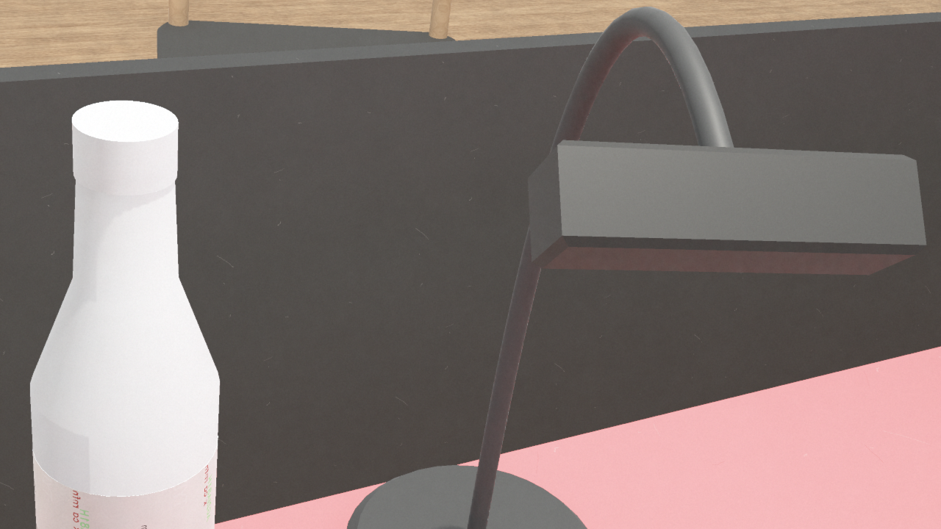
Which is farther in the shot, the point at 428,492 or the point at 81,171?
the point at 428,492

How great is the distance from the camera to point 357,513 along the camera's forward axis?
55.5cm

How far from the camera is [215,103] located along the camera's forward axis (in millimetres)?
719

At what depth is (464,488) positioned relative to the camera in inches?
22.68

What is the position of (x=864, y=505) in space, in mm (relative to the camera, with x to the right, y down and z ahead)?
(199, 122, 633)

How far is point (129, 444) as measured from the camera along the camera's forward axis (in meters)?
0.39

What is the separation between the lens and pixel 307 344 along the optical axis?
2.747ft

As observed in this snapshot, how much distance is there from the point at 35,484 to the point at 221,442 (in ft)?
1.41

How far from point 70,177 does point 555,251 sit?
1.569ft

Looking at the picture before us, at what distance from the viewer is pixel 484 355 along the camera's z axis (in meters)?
0.92

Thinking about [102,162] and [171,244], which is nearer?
[102,162]

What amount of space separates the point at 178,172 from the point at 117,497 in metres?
0.36

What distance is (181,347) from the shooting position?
394mm

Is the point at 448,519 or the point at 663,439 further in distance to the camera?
the point at 663,439

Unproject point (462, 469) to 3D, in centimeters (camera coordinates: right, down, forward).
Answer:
(-0.4, 9.6, 58.9)

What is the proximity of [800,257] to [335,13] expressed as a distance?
3.17 m

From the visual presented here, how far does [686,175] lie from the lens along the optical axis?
0.29 metres
